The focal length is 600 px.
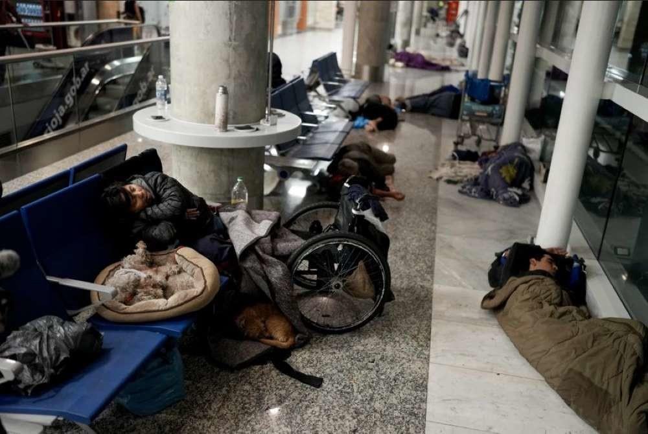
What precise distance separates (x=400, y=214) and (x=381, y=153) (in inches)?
52.7

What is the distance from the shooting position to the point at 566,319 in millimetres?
3543

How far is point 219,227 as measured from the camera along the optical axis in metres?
3.59

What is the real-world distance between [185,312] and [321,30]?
3304 centimetres

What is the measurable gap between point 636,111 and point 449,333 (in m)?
1.96

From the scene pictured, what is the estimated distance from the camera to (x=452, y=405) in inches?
120

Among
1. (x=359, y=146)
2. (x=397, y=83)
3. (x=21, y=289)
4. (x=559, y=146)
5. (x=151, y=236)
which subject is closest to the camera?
(x=21, y=289)

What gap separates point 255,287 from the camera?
3418mm

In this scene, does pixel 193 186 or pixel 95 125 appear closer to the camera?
pixel 193 186

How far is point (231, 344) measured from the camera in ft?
10.8

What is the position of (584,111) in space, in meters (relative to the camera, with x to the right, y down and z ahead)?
(1.91, -0.78, 4.39)

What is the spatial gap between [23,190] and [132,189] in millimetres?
526

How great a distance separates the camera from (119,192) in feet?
10.2

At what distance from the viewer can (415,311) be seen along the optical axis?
3969 mm

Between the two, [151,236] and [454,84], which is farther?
[454,84]

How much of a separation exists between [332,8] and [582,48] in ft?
112

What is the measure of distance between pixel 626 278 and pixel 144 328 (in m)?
3.27

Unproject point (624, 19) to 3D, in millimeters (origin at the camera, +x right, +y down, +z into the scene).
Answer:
(2934, -1927, 5828)

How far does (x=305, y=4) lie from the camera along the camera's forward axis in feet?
108

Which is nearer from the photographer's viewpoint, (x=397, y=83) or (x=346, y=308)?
(x=346, y=308)

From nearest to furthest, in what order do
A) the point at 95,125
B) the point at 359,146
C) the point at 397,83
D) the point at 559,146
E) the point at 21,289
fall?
the point at 21,289 → the point at 559,146 → the point at 359,146 → the point at 95,125 → the point at 397,83

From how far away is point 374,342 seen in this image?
3.54m

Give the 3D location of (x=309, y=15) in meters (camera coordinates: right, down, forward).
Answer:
(-0.87, -11.95, 35.44)
